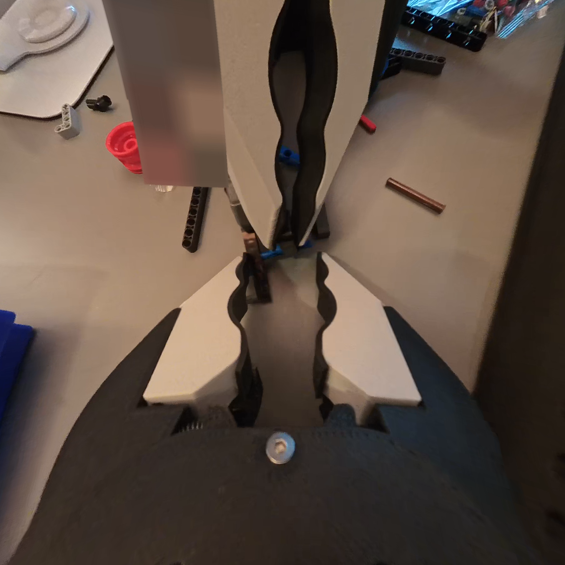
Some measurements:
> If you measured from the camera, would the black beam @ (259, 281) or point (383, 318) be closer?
point (383, 318)
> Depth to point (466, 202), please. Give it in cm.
15.2 centimeters
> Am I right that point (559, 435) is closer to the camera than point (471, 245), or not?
yep
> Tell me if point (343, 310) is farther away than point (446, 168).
nope
